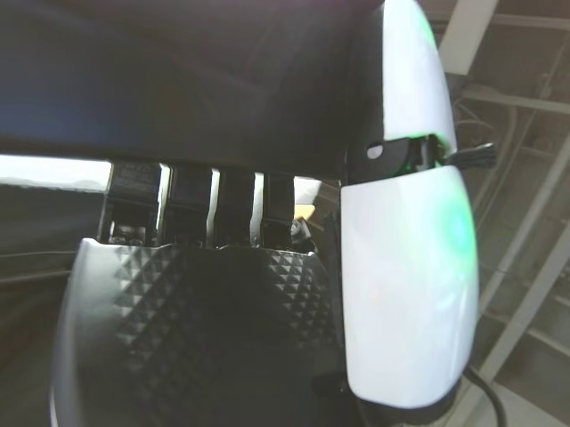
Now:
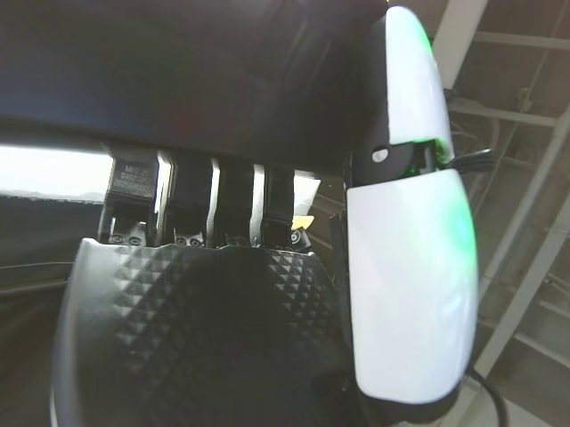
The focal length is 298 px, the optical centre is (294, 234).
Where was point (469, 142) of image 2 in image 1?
[485, 132]
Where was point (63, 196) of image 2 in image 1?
[55, 183]
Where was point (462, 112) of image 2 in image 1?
[478, 99]
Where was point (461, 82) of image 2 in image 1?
[477, 67]
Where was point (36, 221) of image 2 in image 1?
[35, 211]
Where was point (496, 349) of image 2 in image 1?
[508, 344]
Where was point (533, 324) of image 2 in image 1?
[547, 319]
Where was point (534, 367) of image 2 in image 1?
[547, 363]
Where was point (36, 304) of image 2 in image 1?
[37, 293]
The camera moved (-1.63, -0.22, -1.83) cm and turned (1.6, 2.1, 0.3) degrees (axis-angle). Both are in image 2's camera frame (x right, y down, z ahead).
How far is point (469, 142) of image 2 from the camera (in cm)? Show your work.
In image 1: (485, 132)
Lens distortion: small
Without the rotation = (485, 132) rotated by (-1.6, -2.1, -0.3) degrees = (468, 142)
Disparity in x = 468 - 469 = -1 px, too small to triangulate
Depth ≈ 202.0 cm
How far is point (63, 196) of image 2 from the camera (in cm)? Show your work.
In image 1: (55, 183)
Lens distortion: too large to triangulate
Depth ≈ 37.3 cm
